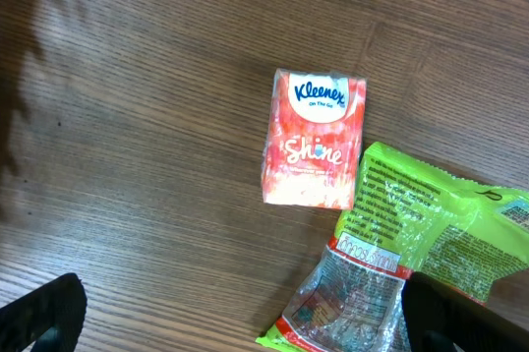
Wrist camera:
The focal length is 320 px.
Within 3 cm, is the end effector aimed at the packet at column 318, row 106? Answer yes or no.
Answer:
No.
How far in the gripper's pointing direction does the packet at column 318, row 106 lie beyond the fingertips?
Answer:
3.9 in.
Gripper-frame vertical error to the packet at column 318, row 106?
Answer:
Up: 1.2 in.
